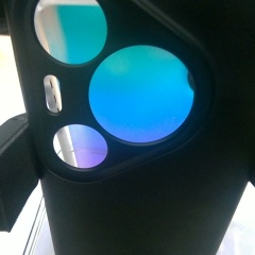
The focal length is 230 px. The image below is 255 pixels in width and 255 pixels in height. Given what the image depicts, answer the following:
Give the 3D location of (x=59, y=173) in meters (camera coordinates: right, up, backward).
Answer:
(-0.025, -0.017, -0.084)

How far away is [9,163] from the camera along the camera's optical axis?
7.0cm

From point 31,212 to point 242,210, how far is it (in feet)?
0.504

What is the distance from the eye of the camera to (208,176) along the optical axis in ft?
0.274

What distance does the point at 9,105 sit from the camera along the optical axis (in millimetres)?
224

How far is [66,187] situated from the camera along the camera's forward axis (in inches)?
3.39

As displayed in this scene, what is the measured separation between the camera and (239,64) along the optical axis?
6.4 centimetres

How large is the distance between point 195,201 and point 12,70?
0.890 feet

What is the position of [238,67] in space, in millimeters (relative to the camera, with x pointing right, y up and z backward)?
(31, 17, -65)

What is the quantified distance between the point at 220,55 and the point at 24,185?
74 millimetres

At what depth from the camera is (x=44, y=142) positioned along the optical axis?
0.080 metres

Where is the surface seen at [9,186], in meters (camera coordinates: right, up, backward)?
(-0.036, -0.018, -0.070)

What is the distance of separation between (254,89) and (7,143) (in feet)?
0.248

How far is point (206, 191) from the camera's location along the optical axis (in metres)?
0.087

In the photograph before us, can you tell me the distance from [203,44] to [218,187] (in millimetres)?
53

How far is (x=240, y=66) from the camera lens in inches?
2.55

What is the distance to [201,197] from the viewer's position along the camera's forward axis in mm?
88

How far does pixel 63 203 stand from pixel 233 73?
0.247ft
